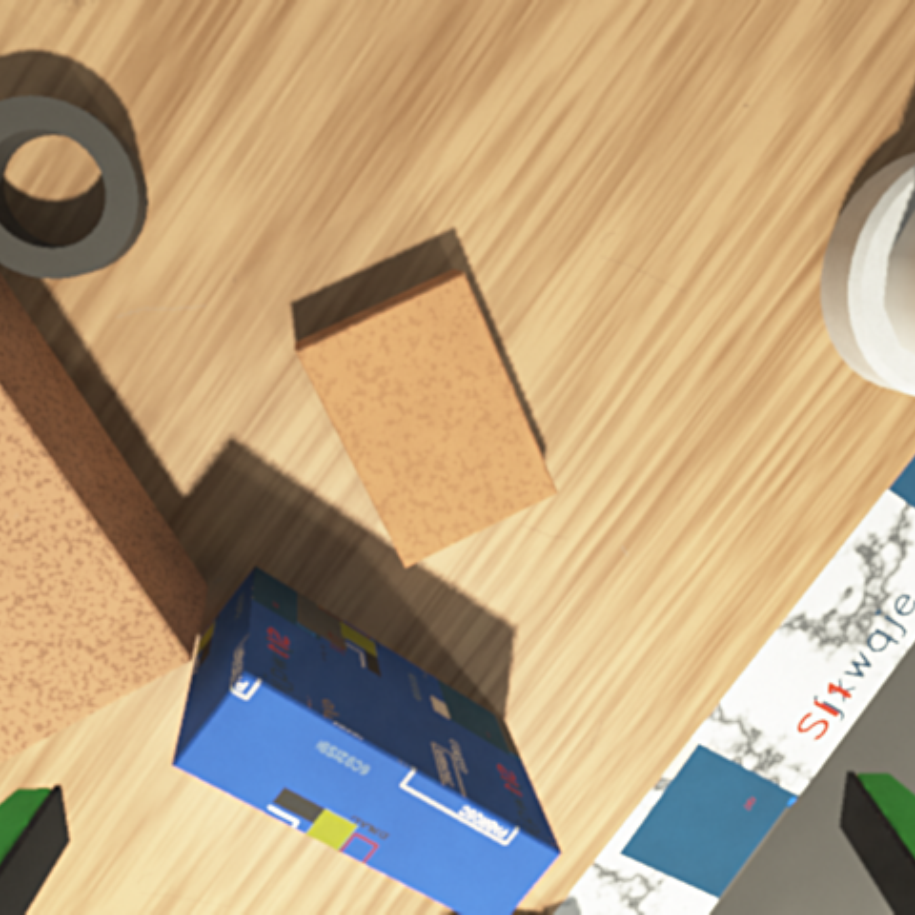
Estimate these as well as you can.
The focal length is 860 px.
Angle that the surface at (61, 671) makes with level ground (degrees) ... 0
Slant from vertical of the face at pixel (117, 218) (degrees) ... 90
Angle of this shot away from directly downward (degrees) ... 19
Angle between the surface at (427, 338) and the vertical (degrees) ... 90
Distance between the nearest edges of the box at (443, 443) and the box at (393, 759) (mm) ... 34
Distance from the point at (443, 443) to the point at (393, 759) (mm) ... 100
